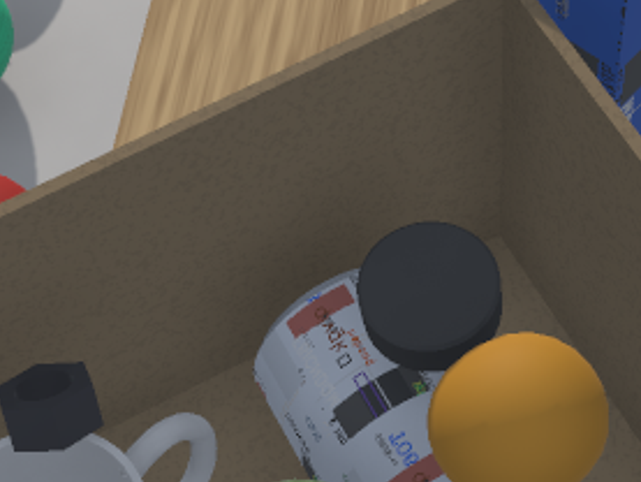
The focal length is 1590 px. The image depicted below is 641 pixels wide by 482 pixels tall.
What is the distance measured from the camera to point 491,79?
1.958 feet

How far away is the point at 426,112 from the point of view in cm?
59.3

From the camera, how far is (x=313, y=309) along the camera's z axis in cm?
59.4

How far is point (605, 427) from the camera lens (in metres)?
0.519

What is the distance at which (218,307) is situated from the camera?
0.629 metres

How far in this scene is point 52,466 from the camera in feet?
1.901

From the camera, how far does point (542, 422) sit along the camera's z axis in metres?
0.503

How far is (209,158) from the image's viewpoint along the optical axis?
55.1 cm
